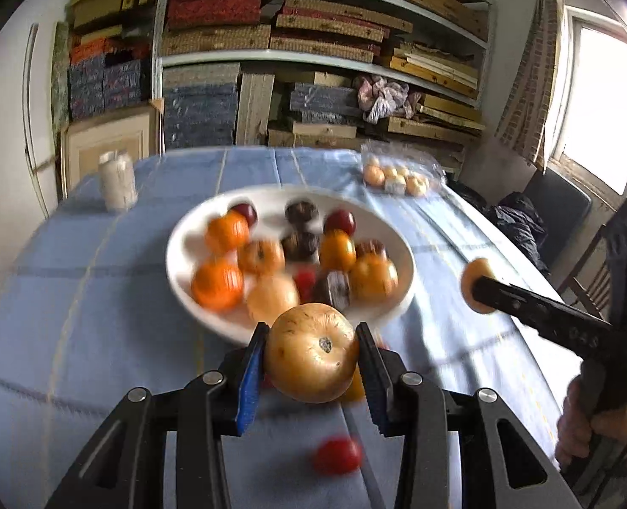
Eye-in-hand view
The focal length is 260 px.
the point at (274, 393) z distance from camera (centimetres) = 17.4
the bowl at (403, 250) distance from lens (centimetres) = 27.8
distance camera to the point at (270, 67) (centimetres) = 110.9
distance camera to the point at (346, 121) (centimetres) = 127.0
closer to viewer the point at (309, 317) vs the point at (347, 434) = point at (309, 317)
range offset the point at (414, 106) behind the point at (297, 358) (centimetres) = 110.1
